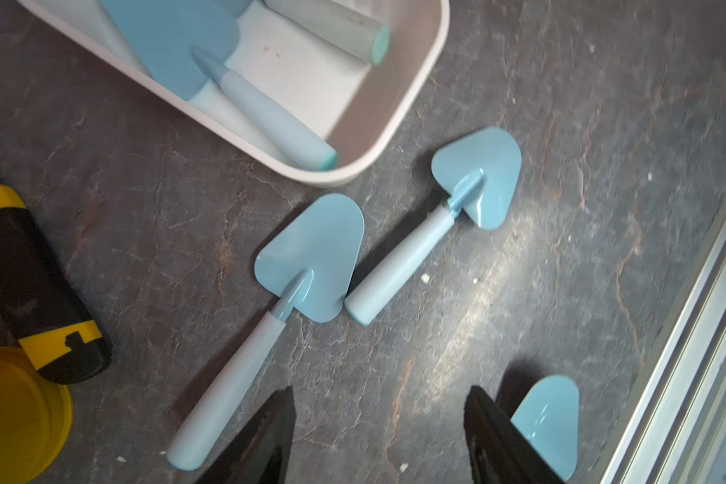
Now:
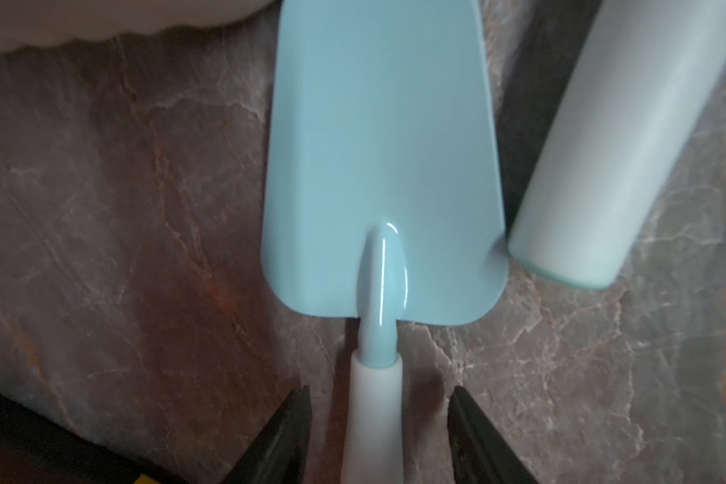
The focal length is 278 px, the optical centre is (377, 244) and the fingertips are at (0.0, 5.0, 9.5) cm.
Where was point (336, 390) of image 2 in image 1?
[244, 329]
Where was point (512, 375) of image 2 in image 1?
[323, 360]
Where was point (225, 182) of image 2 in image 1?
[262, 218]
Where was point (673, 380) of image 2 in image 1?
[379, 392]
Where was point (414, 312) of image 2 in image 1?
[302, 307]
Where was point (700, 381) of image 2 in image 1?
[387, 397]
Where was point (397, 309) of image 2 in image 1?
[297, 302]
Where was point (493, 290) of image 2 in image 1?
[334, 315]
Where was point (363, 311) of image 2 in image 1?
[283, 295]
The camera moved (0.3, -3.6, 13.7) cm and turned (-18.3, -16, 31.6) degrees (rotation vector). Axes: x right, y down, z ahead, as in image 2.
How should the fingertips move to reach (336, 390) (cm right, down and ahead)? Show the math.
In image 1: (244, 329)
Lens distortion: small
Without the rotation = (244, 329) rotated by (18.3, 16, -31.6) degrees = (365, 268)
Disparity in y = 268 - 390 = -122 px
Pixels from centre = 268 - 244 = 24 px
Depth = (focal length * move down - pixels from centre * move ahead) / disparity = (278 * (-3.6) - 24 * 13.7) / (-122) = (-1000.8 - 328.8) / (-122) = -1329.6 / (-122) = 10.9 cm
Right of the camera ~ -1.6 cm
Down from the camera ~ 5.4 cm
From the fingertips = (right, down, depth) - fingertips = (-1.6, 5.4, 10.9) - (0.0, 5.0, 9.5) = (-1.6, 0.4, 1.4) cm
Between the fingers? maybe
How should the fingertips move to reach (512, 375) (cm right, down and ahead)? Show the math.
In image 1: (323, 360)
Lens distortion: small
Without the rotation = (323, 360) rotated by (18.3, 16, -31.6) degrees = (440, 259)
Disparity in y = 259 - 375 = -116 px
Pixels from centre = 259 - 244 = 15 px
Depth = (focal length * move down - pixels from centre * move ahead) / disparity = (278 * (-3.6) - 15 * 13.7) / (-116) = (-1000.8 - 205.5) / (-116) = -1206.3 / (-116) = 10.4 cm
Right of the camera ~ 5.1 cm
Down from the camera ~ 4.6 cm
From the fingertips = (right, down, depth) - fingertips = (5.1, 4.6, 10.4) - (0.0, 5.0, 9.5) = (5.1, -0.4, 0.9) cm
Between the fingers? no
